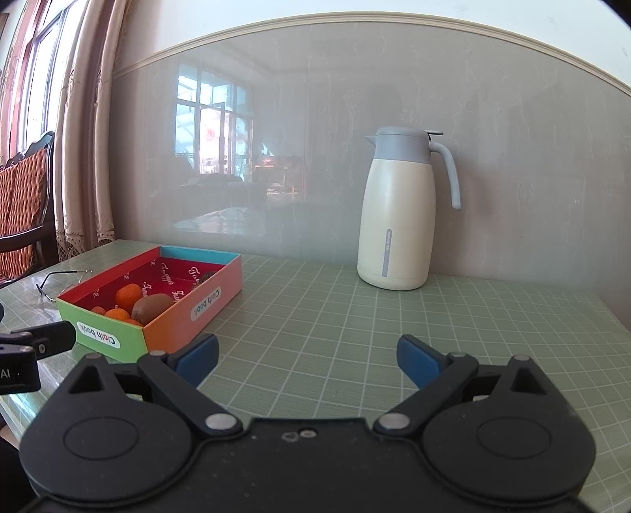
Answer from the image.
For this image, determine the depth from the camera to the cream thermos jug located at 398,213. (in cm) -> The camera is 42.6 cm from the cream thermos jug located at 398,213.
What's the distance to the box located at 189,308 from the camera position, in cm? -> 30.3 cm.
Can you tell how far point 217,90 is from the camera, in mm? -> Approximately 571 mm.
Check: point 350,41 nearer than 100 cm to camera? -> Yes
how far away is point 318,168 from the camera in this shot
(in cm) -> Approximately 57.1 cm.
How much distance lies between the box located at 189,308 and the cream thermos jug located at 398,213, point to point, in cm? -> Close to 31.9 cm.
